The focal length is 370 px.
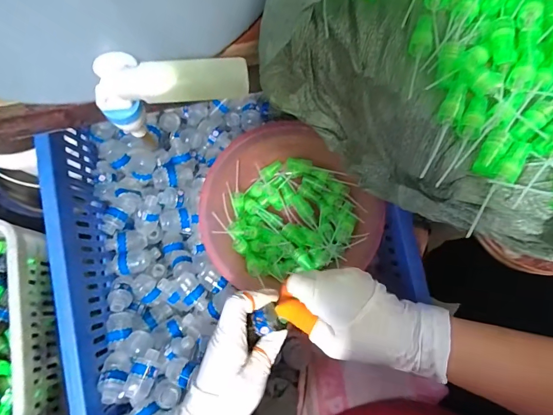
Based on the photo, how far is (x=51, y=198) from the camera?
1.437 feet

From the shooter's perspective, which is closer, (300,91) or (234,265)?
(300,91)

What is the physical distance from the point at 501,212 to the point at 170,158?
0.448m

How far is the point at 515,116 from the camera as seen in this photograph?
0.294 meters

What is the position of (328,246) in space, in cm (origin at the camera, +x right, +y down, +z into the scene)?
(7.2, 5.3, 49.7)

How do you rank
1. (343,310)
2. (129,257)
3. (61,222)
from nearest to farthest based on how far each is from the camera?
(343,310)
(61,222)
(129,257)

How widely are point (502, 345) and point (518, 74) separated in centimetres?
28.0

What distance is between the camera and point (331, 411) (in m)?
0.400

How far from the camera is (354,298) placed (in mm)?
311

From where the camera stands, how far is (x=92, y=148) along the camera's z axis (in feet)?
1.870

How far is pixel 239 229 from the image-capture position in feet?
1.668

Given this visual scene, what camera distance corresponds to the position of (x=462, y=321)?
435 millimetres

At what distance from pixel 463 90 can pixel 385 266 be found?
0.273 meters

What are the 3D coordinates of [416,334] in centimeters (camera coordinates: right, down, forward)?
(12.0, 10.9, 30.9)

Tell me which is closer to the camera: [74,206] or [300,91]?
[300,91]

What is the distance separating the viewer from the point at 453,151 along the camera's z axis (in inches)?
11.79

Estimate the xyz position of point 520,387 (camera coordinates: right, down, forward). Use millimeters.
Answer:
(244, 179, 356)

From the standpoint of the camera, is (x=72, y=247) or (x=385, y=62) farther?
(x=72, y=247)

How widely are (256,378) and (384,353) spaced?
0.115 metres

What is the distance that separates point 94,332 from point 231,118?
1.237ft

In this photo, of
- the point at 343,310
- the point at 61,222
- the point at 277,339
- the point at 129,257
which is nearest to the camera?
the point at 343,310

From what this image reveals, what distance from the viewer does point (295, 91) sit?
1.172ft

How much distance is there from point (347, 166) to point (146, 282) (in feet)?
1.108
